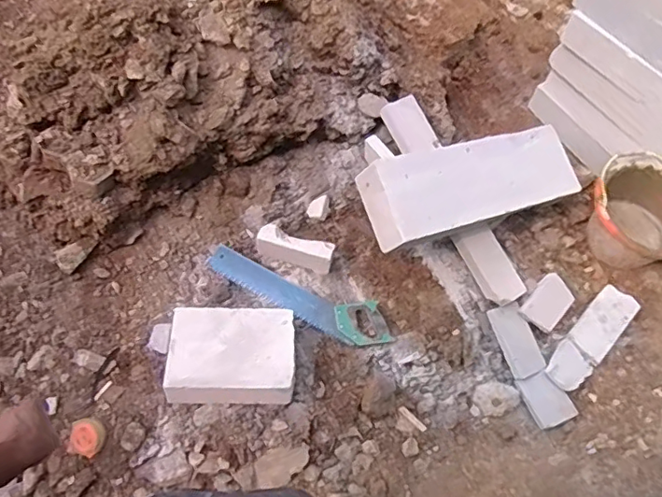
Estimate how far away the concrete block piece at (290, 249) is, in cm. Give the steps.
Edge pixels: (256, 235), (332, 261)
Physical size: about 20.9 cm
Size in pixels = sqrt((332 - 256)^2 + (261 - 235)^2) = 80 px
Focal length: about 540 px
Depth = focal length * physical size / size in pixels = 540 * 20.9 / 80 = 141.1 cm
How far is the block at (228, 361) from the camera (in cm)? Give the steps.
Edge pixels: (167, 356), (295, 356)
Physical size: about 29.7 cm
Size in pixels = 295 - 167 = 128 px
Depth = focal length * physical size / size in pixels = 540 * 29.7 / 128 = 125.3 cm
